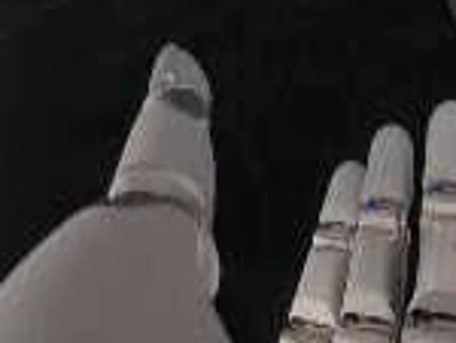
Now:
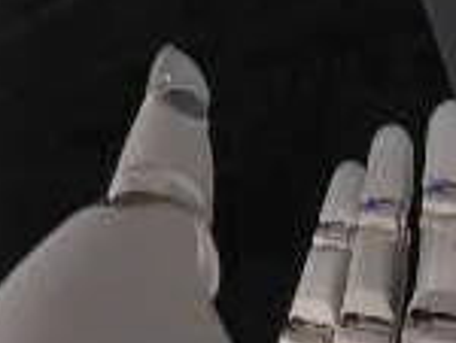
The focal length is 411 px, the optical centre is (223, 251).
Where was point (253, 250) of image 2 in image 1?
[269, 241]
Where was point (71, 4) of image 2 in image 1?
out of view
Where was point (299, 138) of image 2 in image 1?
[316, 127]
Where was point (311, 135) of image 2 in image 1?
[328, 124]
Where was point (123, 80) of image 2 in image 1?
[137, 68]
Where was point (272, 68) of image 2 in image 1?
[288, 56]
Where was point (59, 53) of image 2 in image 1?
[73, 41]
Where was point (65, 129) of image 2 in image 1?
[79, 117]
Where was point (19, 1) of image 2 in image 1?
out of view
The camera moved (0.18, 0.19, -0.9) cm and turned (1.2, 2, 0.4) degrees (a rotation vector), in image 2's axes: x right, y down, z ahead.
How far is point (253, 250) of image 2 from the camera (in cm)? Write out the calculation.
Same point in image 1: (269, 241)
Lens distortion: small
Corrected for the turn = (269, 241) rotated by (-1.2, -2, -0.4) degrees = (254, 249)
Parallax in x = 254 - 253 = 1 px, too small to triangulate
Depth: about 68.7 cm
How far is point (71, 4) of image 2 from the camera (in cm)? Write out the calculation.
Same point in image 1: out of view, so can't triangulate
Depth: about 105.6 cm
